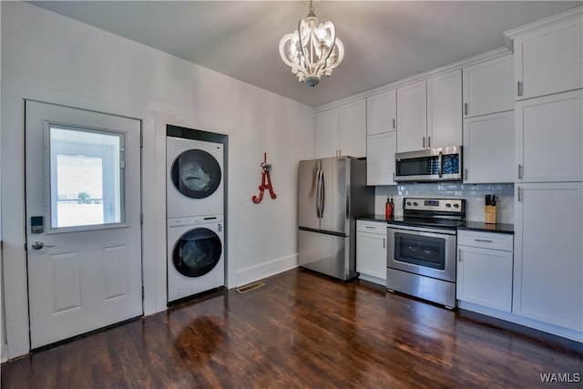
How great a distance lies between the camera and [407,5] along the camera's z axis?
6.60 ft

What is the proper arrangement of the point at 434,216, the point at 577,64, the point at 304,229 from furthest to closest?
1. the point at 304,229
2. the point at 434,216
3. the point at 577,64

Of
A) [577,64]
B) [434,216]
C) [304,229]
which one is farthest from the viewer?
[304,229]

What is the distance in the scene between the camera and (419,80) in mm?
3314

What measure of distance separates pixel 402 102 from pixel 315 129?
1578mm

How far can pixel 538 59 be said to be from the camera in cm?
233

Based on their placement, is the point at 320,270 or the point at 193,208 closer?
the point at 193,208

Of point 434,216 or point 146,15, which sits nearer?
point 146,15

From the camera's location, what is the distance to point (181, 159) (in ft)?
9.66

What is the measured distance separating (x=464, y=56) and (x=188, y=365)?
13.3 ft

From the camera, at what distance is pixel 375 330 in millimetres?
2385

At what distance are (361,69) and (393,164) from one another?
1352 millimetres

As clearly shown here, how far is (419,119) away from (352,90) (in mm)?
1074

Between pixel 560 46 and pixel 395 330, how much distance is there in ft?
9.65

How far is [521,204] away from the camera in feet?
7.90

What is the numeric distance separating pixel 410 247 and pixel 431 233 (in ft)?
1.04

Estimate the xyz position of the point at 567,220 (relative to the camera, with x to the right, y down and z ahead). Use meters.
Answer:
(2.40, 0.23, 2.19)

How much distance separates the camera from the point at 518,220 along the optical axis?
242 centimetres

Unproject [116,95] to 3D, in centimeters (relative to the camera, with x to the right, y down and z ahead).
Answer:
(-171, -97, 245)

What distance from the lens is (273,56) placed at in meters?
2.79

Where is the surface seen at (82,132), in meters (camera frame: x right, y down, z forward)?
(-1.91, -0.57, 2.31)

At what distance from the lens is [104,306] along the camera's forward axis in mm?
2400
